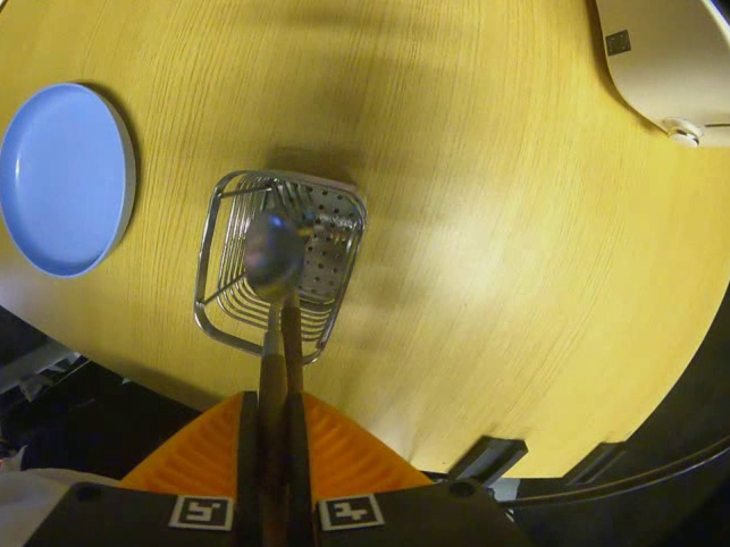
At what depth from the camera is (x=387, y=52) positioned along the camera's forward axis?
22.1 cm

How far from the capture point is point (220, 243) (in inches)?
10.52

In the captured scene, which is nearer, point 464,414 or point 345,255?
point 345,255

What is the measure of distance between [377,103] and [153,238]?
0.216 meters

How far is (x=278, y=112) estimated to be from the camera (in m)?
0.238

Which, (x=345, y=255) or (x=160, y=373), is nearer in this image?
(x=345, y=255)

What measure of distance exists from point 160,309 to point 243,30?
0.927 feet

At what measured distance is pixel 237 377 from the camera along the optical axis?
305 mm

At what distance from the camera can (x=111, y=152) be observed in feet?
0.798

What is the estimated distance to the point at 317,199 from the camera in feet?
0.795

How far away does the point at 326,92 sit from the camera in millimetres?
233

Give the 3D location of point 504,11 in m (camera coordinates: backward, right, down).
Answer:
(-0.202, 0.127, -0.222)

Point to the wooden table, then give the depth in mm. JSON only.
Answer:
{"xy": [472, 173], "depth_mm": 245}

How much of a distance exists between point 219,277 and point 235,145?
0.118 metres

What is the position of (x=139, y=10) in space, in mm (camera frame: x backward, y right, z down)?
(-207, -186, -279)

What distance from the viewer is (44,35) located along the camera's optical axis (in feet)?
0.680

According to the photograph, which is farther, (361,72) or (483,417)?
(483,417)

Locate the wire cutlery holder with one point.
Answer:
(226, 229)

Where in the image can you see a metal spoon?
[271,253]

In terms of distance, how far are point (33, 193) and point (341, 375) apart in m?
0.367

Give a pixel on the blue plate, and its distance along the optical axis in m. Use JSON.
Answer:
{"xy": [65, 178], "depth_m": 0.253}
